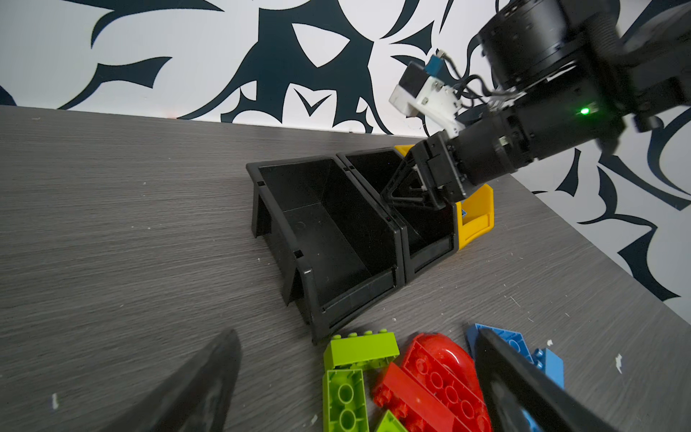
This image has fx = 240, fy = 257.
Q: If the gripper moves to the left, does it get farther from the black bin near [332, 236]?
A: no
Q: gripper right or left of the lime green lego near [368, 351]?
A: left
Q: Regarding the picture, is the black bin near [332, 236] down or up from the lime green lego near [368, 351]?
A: up
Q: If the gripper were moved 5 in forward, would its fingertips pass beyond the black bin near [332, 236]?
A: no
